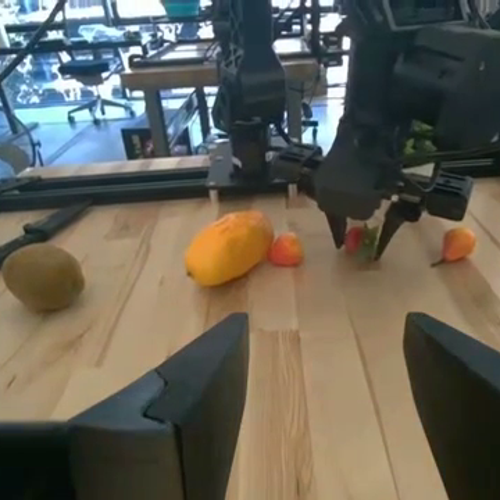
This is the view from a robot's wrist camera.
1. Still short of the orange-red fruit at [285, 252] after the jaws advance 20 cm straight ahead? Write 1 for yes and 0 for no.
1
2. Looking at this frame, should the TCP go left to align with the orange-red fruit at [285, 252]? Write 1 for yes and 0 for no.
1
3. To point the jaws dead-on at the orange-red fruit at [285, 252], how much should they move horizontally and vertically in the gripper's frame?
1.9 cm left, then 9.4 cm down
